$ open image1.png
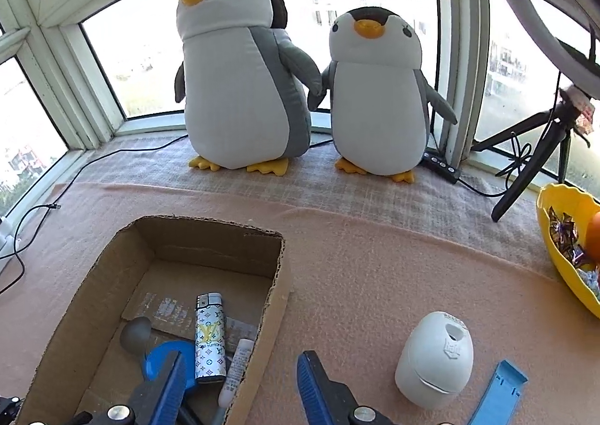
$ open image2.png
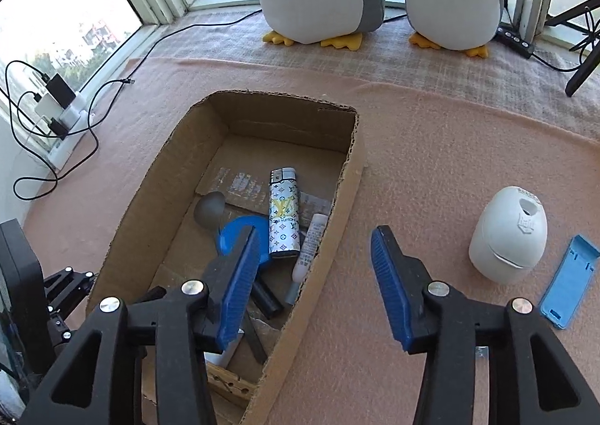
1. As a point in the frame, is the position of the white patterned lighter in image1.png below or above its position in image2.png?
below
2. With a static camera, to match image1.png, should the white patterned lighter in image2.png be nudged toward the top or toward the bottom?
toward the bottom
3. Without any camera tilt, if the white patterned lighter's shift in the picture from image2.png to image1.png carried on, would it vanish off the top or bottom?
bottom
